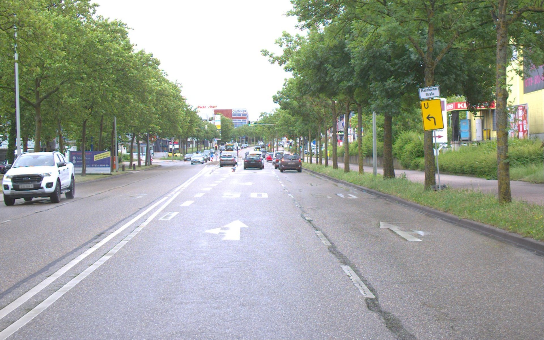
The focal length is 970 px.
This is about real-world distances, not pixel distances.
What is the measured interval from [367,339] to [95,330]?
2.37m

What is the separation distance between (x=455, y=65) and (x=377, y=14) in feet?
20.3

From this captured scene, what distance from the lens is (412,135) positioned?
73643mm

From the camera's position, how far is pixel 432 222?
22104 mm

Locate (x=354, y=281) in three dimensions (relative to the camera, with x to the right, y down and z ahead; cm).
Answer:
(103, 139, 1187)

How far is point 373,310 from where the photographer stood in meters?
9.66

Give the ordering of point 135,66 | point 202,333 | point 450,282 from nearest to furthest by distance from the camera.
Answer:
1. point 202,333
2. point 450,282
3. point 135,66

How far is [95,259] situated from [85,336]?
6.00m

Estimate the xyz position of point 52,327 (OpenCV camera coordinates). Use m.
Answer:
(-1.93, 1.41, 8.61)

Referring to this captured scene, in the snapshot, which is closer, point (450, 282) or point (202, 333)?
point (202, 333)

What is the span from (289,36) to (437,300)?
57984 mm

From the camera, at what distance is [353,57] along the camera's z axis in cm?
4047

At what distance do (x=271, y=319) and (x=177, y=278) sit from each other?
9.97ft

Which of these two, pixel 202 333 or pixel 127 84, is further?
pixel 127 84

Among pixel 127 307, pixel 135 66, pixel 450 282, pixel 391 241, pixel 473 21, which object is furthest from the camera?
pixel 135 66

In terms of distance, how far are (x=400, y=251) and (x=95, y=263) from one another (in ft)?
16.4

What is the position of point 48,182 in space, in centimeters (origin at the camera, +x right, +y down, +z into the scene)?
(-768, 54, 3354)

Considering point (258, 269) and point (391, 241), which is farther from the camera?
point (391, 241)

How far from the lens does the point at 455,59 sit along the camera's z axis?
36.6 meters

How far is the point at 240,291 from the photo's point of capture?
426 inches

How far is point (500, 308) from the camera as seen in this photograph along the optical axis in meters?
9.86

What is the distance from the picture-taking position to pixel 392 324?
29.0 ft

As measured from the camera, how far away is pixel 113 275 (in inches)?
479
